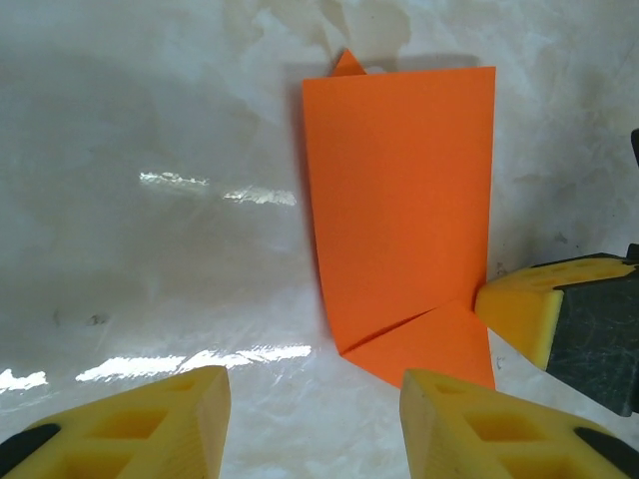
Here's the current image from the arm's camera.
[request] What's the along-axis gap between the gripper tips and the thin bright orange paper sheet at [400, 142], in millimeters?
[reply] 78 millimeters
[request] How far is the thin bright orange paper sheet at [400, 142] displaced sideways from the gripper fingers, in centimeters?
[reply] 3.1 centimeters to the right
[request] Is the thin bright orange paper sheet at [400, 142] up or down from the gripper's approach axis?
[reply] up
